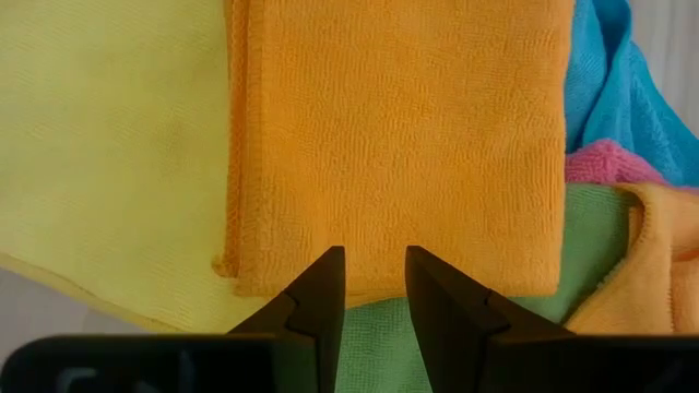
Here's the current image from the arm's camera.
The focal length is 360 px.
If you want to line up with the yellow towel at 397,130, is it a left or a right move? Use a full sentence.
From the hand's current position, the yellow towel at 397,130 is to the right.
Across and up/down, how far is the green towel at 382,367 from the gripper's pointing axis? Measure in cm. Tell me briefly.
Shift 0.7 centimeters right and 7.9 centimeters down.
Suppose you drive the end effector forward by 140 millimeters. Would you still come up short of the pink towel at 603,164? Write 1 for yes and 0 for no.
0
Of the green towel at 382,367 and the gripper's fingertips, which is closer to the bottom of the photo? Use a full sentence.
The green towel at 382,367 is closer to the bottom edge than the gripper's fingertips.
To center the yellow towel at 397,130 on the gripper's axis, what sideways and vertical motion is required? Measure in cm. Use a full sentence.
It's 1.1 centimeters right and 3.1 centimeters up in the gripper's frame.
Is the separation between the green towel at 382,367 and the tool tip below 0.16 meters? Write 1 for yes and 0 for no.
1
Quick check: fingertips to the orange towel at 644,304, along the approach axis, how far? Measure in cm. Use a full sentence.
Ignoring sideways offset, the orange towel at 644,304 is ahead of the fingertips along the tool axis by 4.3 centimeters.
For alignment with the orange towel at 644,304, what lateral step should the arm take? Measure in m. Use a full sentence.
The lateral offset of the orange towel at 644,304 from the gripper fingertips is 0.130 meters right.
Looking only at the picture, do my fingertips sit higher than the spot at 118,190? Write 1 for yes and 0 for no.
0.
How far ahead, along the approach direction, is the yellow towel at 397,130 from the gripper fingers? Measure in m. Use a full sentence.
Ignoring sideways offset, the yellow towel at 397,130 is ahead of the fingertips along the tool axis by 0.055 meters.
